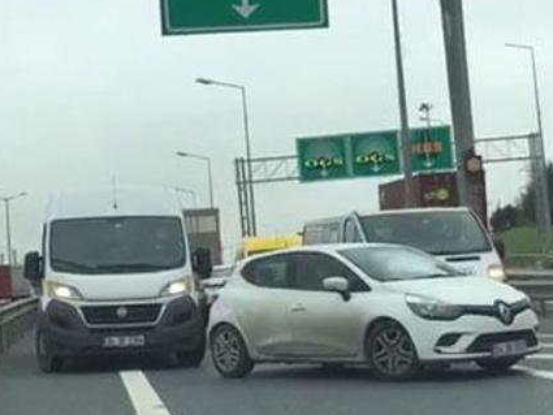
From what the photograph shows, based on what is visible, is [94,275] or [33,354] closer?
[94,275]

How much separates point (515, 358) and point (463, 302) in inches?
32.2

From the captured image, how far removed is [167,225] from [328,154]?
34.1 metres

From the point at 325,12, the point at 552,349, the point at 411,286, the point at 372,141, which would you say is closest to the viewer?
the point at 411,286

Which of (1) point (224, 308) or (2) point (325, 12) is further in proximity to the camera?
(2) point (325, 12)

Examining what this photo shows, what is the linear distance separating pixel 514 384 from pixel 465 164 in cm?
992

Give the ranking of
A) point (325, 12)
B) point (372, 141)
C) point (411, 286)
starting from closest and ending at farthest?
point (411, 286)
point (325, 12)
point (372, 141)

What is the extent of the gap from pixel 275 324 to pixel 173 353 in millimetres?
3737

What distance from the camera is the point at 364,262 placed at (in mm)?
14414

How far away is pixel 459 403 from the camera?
11345 mm

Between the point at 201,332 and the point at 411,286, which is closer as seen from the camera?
the point at 411,286

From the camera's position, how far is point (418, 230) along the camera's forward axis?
63.0 ft

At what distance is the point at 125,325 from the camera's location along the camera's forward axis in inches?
682

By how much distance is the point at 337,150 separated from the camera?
171 feet

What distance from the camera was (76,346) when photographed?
676 inches

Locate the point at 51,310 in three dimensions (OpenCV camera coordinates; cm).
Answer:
(-280, 128, 1726)

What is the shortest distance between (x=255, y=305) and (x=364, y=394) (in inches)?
116

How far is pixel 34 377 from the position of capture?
1726 centimetres

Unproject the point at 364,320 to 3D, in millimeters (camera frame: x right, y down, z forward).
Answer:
(888, 1138, 13718)

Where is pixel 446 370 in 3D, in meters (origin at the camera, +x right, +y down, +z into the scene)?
(1.80, 1.72, 14.39)

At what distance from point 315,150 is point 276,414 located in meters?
41.1

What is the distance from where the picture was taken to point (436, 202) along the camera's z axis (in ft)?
113

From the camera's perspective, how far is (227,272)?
1217 inches
